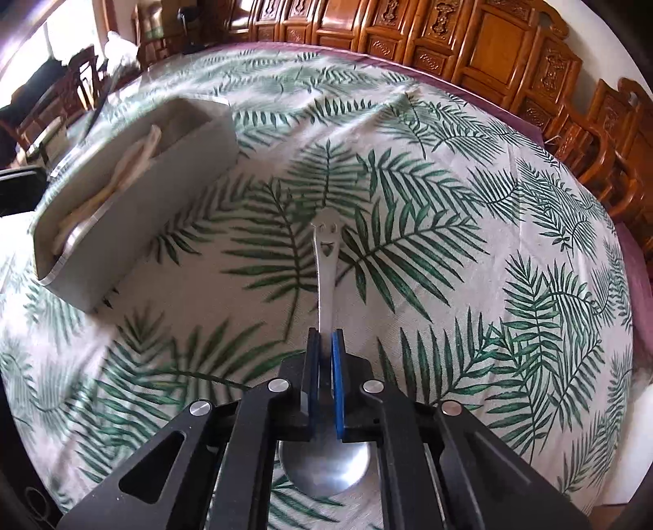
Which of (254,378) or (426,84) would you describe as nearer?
(254,378)

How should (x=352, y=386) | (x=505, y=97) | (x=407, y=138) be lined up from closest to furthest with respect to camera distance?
(x=352, y=386), (x=407, y=138), (x=505, y=97)

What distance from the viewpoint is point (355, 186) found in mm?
190

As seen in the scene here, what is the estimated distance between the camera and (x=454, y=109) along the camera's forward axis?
29.4cm

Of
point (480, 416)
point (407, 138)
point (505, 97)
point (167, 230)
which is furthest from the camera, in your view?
point (505, 97)

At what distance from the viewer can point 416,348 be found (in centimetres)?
13.5

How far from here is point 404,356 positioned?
0.133 m

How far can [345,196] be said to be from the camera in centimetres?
18.5

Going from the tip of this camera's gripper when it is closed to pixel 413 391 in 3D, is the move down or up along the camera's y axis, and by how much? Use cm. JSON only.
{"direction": "down", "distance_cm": 2.8}

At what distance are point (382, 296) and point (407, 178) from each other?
0.379 feet

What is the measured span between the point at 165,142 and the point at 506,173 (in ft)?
1.299

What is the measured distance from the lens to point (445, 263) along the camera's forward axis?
16.2 centimetres

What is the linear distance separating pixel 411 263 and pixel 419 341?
0.052m

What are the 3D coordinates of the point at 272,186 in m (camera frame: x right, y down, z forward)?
(-0.042, -0.070, 0.187)

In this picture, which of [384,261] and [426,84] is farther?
[426,84]

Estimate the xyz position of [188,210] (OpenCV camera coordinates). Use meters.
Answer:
(-0.109, -0.052, 0.175)

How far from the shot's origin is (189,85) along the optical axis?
0.324 metres

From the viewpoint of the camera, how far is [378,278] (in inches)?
6.09

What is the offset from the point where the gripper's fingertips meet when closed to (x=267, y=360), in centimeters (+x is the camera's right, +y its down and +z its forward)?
(-3.2, 1.0, 0.0)

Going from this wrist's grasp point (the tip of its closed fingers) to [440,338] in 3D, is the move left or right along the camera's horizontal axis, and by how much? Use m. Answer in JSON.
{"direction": "right", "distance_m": 0.069}

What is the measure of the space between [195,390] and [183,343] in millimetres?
30

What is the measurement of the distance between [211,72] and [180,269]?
0.486 metres

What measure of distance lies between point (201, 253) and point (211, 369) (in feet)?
0.258

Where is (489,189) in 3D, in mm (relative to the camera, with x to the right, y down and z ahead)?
(168, -87, 206)

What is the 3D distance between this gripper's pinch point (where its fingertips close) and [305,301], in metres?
0.030

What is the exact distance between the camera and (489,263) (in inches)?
6.48
